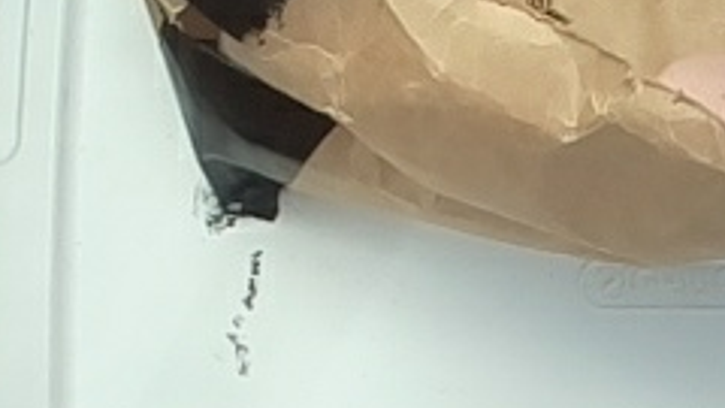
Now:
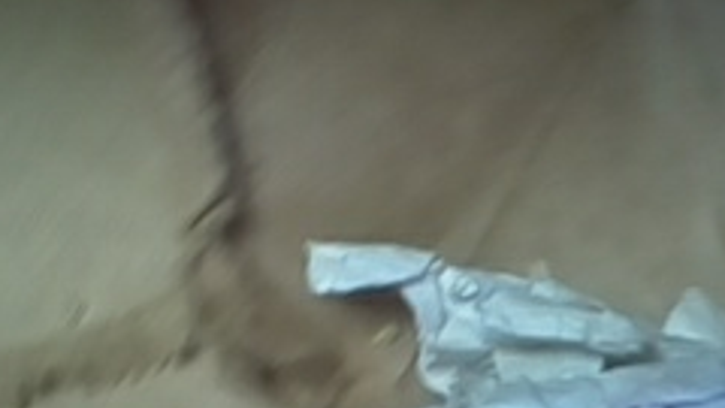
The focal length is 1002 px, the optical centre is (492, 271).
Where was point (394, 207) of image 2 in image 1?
out of view
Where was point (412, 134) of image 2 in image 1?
out of view
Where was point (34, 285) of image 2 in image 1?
out of view
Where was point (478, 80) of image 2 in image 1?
out of view
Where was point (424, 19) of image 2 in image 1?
out of view
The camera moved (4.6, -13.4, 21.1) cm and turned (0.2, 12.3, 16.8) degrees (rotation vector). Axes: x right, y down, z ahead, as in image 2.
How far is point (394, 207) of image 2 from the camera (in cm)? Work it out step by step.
Same point in image 1: out of view, so can't triangulate
Depth ≈ 9.8 cm
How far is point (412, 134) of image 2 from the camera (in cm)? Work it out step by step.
Same point in image 1: out of view, so can't triangulate
Depth ≈ 9.9 cm
